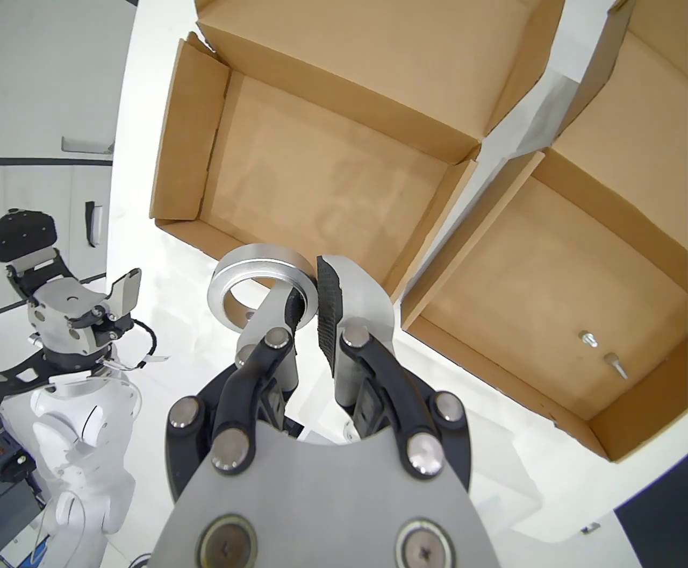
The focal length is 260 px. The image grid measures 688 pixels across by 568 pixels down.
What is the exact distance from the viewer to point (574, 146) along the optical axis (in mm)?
202

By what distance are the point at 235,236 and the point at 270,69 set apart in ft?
0.70

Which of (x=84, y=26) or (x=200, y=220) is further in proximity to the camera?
(x=84, y=26)

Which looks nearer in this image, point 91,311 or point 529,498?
point 91,311

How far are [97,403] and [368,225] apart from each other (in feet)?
1.23

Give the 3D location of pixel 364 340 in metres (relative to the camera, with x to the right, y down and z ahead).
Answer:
(0.010, 0.022, 0.085)

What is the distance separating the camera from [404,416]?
0.209ft

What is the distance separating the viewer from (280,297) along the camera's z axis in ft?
0.37

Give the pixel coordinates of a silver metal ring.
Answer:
(258, 280)

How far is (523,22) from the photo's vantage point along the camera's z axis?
0.677 ft

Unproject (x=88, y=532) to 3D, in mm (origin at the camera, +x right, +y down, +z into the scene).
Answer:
(-394, 421, 364)

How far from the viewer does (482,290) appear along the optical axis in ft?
1.03

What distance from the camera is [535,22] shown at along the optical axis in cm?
19.8

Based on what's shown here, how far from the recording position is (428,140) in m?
0.26

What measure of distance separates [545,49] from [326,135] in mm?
214

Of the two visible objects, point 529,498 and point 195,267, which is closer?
point 529,498

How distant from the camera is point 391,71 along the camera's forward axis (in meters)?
0.22

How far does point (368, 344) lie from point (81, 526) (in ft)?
2.05
